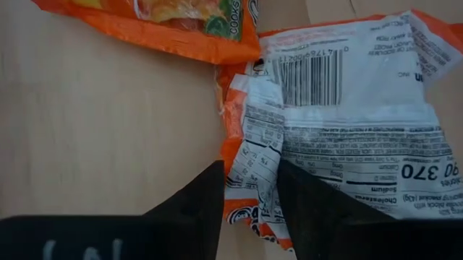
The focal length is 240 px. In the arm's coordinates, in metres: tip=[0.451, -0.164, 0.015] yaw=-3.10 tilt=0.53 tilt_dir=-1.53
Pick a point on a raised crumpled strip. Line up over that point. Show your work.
Raised crumpled strip: pixel (250, 162)
Where the gripper would land: (254, 172)
Error right in the image ≈ -0.003 m
Error up in the image ≈ 0.004 m
Image right, in the arm's axes = (cos(yaw), sin(yaw)) = (cos(-3.10), sin(-3.10)) = (-0.999, -0.042)
Image up, in the arm's axes = (-sin(yaw), cos(yaw)) = (0.042, -0.999)
Move = error right × image right + error up × image up = -0.003 × (-0.999, -0.042) + 0.004 × (0.042, -0.999) = (0.003, -0.004) m
Goal = tip + move = (0.451, -0.164) + (0.003, -0.004) = (0.454, -0.168) m
Length of the move = √(0.003² + (-0.004)²) = 0.005 m
Lined up to begin with (within 0.02 m)? 0.005 < 0.02, so yes
